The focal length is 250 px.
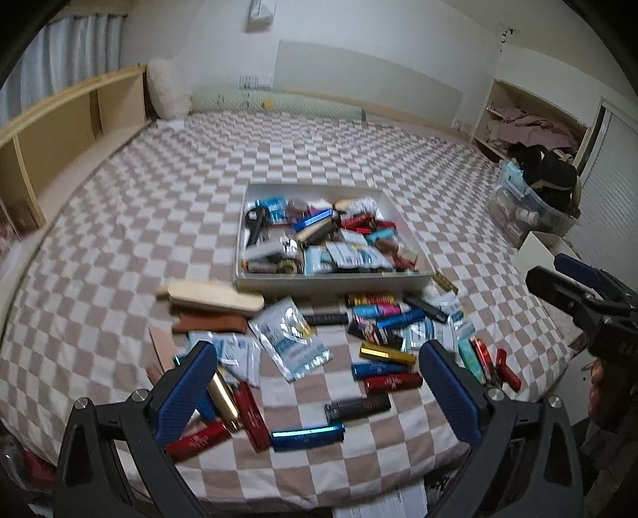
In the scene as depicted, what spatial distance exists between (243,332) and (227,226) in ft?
0.770

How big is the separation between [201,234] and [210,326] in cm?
20.3

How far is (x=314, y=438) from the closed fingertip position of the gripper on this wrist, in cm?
17.1

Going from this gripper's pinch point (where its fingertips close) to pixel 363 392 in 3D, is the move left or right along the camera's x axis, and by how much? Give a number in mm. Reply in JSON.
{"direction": "right", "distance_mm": 58}

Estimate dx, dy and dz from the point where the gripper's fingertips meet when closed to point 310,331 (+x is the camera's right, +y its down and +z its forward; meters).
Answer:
(-0.008, 0.041, 0.181)

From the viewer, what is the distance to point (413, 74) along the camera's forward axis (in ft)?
3.233

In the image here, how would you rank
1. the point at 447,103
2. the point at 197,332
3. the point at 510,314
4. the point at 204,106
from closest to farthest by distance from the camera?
the point at 197,332, the point at 510,314, the point at 204,106, the point at 447,103

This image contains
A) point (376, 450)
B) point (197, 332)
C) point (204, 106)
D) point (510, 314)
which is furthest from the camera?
point (204, 106)

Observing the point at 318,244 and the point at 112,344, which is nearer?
the point at 112,344

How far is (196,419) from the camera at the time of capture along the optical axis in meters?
0.205

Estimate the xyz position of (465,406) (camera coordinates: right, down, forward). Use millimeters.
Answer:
(51, 46, 63)

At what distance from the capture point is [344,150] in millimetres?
783

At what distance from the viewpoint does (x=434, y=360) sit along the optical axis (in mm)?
92

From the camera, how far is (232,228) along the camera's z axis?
442mm

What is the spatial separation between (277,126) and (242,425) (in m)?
1.014

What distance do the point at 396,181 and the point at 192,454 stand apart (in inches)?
31.24

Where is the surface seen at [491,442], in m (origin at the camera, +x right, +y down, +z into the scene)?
(0.049, 0.047, 0.043)

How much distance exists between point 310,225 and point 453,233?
1.255ft

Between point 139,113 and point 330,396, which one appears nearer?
point 330,396

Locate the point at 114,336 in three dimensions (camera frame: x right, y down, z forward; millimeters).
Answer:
(-275, 86, 240)

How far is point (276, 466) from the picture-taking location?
199 mm

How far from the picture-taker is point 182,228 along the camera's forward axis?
0.415 meters

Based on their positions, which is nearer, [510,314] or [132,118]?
[510,314]

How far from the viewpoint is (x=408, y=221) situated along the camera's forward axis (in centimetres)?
55.0

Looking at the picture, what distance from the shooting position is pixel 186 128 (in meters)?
0.753

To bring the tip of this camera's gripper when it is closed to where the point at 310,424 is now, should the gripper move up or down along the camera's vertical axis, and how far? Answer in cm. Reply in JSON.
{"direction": "down", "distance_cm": 13.6}

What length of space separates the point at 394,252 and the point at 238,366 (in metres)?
0.313
